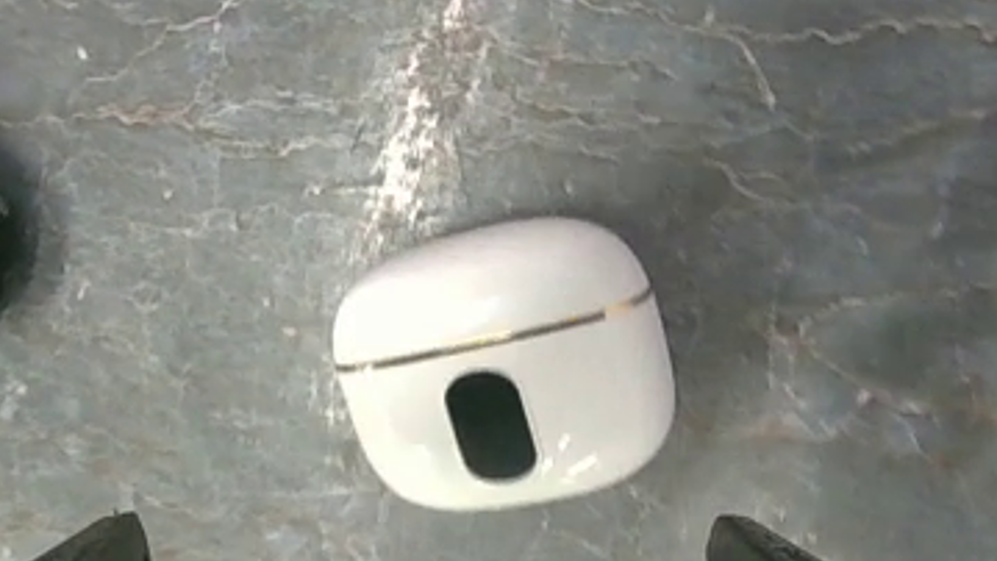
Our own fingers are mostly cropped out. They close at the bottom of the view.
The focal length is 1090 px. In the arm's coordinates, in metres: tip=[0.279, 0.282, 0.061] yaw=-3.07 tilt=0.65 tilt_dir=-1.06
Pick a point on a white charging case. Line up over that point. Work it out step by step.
White charging case: at (504, 362)
Spot straight below the gripper: (476, 479)
Gap right in the image ≈ 0.004 m
Gap up in the image ≈ 0.020 m
Image right, in the arm's axes = (cos(yaw), sin(yaw)) = (cos(-3.07), sin(-3.07)) = (-0.997, -0.072)
Image up, in the arm's axes = (-sin(yaw), cos(yaw)) = (0.072, -0.997)
Move = gap right * image right + gap up * image up = 0.004 * (-0.997, -0.072) + 0.020 * (0.072, -0.997) = (-0.003, -0.020) m
Goal = tip + move = (0.279, 0.282) + (-0.003, -0.020) = (0.276, 0.262) m
Length of the move = sqrt((-0.003)^2 + (-0.020)^2) = 0.02022 m
Already lined up (within 0.02 m)? 0.02022 >= 0.02, so no
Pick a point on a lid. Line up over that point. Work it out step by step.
Lid: at (509, 279)
Spot straight below the gripper: (476, 479)
Gap right in the image ≈ 0.005 m
Gap up in the image ≈ 0.032 m
Image right, in the arm's axes = (cos(yaw), sin(yaw)) = (cos(-3.07), sin(-3.07)) = (-0.997, -0.072)
Image up, in the arm's axes = (-sin(yaw), cos(yaw)) = (0.072, -0.997)
Move = gap right * image right + gap up * image up = 0.005 * (-0.997, -0.072) + 0.032 * (0.072, -0.997) = (-0.003, -0.032) m
Goal = tip + move = (0.279, 0.282) + (-0.003, -0.032) = (0.276, 0.250) m
Length of the move = sqrt((-0.003)^2 + (-0.032)^2) = 0.032 m
Already lined up (within 0.02 m)? 0.032 >= 0.02, so no
